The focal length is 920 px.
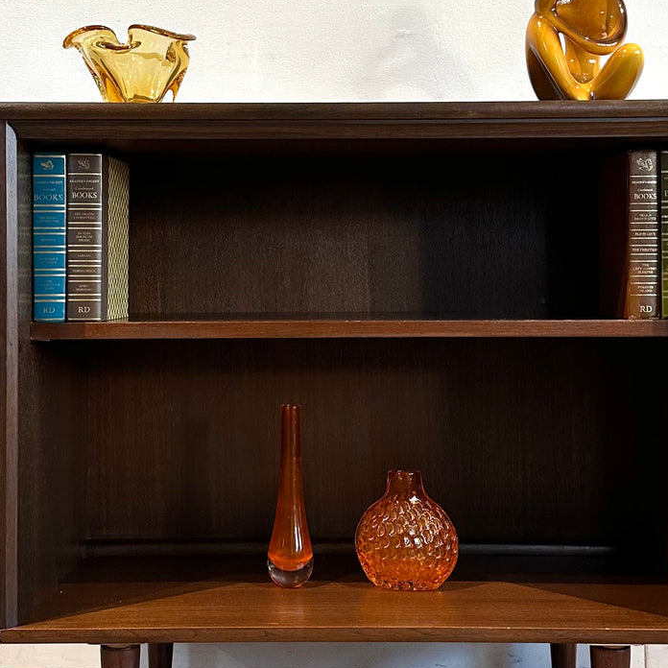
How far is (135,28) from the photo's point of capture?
1.20 metres

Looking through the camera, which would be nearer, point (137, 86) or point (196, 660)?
point (137, 86)

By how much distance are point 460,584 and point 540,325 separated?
381mm

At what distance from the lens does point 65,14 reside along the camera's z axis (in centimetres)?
148

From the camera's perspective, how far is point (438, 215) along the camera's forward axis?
54.4 inches

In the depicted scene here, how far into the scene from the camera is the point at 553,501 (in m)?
1.38

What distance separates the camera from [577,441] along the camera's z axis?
1.38 m

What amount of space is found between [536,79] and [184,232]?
21.9 inches

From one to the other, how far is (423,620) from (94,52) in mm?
818

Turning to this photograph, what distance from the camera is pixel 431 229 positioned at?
54.5 inches

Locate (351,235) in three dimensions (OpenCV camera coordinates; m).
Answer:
(0.03, -0.15, 1.39)

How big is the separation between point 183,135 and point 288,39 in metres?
0.44

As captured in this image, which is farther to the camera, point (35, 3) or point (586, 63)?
point (35, 3)

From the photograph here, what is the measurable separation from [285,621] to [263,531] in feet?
1.08

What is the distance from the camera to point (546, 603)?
1136 millimetres

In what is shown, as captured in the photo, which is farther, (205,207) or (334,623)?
(205,207)

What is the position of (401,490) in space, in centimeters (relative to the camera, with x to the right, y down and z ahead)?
(9, 21, 124)

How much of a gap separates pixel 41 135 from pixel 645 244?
743 millimetres

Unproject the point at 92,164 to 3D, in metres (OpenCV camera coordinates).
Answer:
(-0.30, -0.21, 1.17)

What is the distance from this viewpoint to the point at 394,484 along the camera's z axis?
4.08ft

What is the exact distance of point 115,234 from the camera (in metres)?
1.27
